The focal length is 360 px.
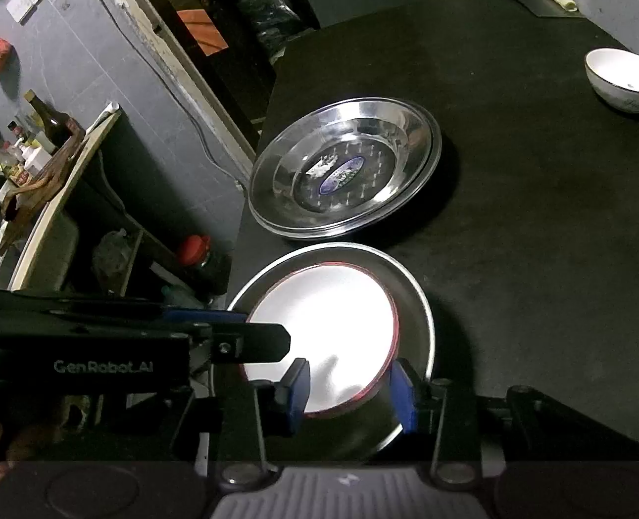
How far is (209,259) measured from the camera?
1302mm

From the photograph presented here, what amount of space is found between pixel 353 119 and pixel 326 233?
0.14m

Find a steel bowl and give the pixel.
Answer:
[415,291]

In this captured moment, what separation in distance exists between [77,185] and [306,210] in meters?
1.02

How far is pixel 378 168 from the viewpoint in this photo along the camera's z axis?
295 millimetres

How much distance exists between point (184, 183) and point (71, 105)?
50.0cm

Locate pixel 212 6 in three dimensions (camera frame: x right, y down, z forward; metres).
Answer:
(-0.500, -1.129, 1.312)

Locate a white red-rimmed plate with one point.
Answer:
(330, 321)

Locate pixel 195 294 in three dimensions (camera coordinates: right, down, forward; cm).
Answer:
(-49.4, 13.3, 140.8)

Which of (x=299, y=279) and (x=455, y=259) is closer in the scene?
(x=299, y=279)

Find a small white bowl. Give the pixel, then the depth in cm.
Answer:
(626, 78), 23.2 cm

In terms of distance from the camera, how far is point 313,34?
588 millimetres

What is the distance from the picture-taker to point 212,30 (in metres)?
1.42

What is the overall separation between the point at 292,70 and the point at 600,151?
44.0cm

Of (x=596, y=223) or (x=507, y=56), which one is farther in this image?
(x=507, y=56)

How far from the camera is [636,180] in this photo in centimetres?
19.9

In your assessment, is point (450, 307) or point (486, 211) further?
point (486, 211)

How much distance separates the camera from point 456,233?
0.24 m

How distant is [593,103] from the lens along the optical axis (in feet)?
0.84

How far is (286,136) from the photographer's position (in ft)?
1.13
